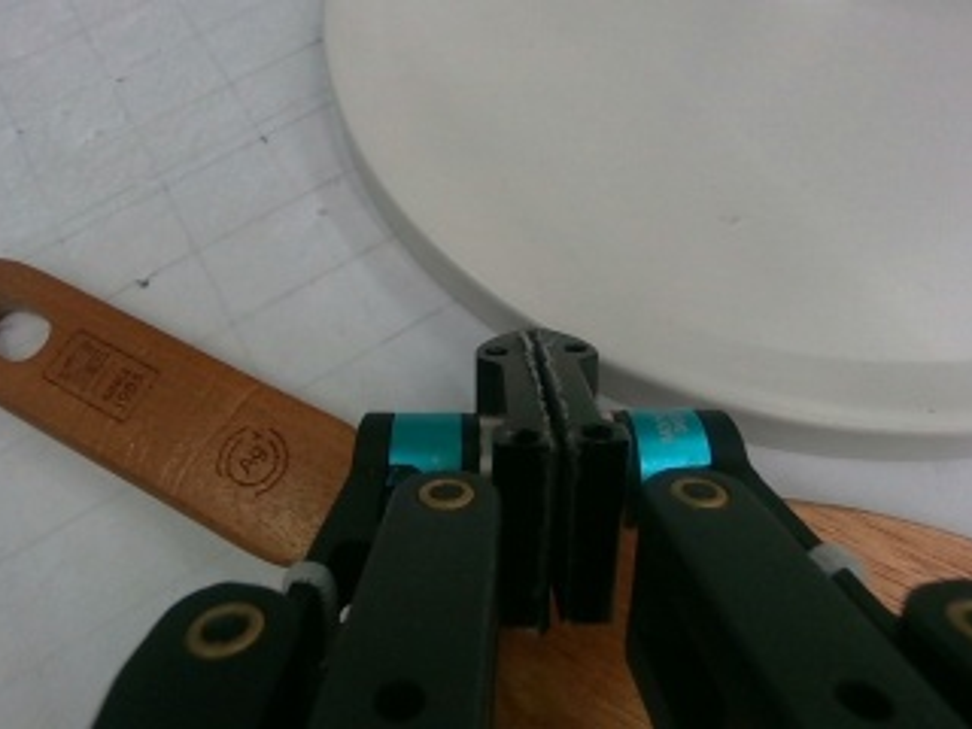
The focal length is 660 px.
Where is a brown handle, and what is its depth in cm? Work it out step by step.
Position in the image: (195, 432)
Opposite edges: (100, 459), (163, 334)
Size in the image = √((163 - 100)² + (459 - 334)²) = 140 px
Actual size ≈ 2.4 cm
Depth = focal length × actual size / size in the image = 660 × 2.4 / 140 = 11.3 cm
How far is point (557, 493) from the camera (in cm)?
7.3
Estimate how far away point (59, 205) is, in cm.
14.2
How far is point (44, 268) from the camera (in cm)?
13.5
